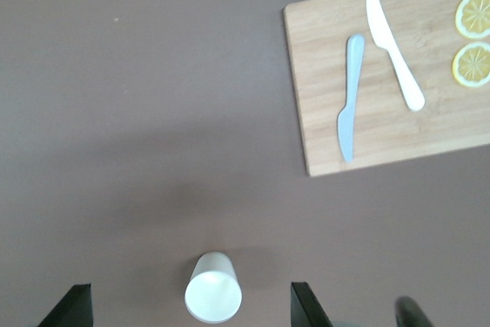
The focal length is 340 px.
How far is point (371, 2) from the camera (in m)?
0.44
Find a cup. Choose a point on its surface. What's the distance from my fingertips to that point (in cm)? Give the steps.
Where the fingertips would meet: at (191, 288), depth ≈ 16.4 cm
Cup: at (214, 294), depth ≈ 45.4 cm
Forward = object depth − fingertip depth = 45.4 − 16.4 = 29.0 cm
Right of the fingertips ≈ 1.2 cm
Down from the fingertips ≈ 11.4 cm
Total distance = √(forward² + right² + down²) = √(29.0² + 1.2² + 11.4²) = 31.2 cm
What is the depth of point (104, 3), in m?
0.46
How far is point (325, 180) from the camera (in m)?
0.50
